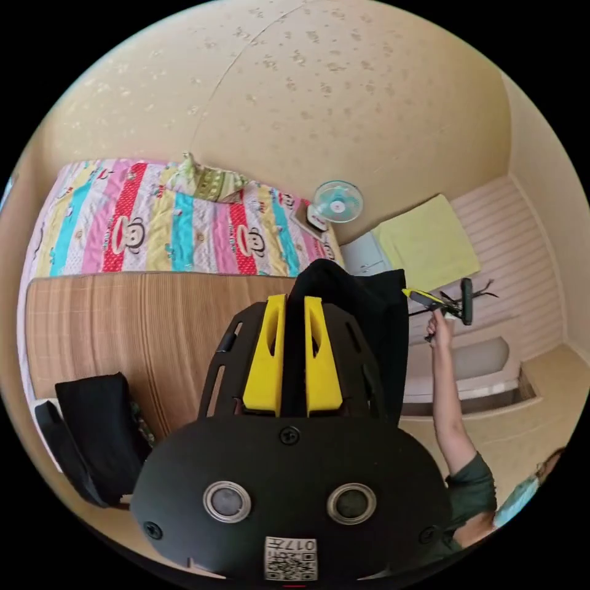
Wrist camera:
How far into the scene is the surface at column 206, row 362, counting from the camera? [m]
Roughly 0.643 m
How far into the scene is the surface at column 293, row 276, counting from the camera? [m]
Roughly 1.078 m
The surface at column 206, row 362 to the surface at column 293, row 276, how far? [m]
Roughly 0.698 m
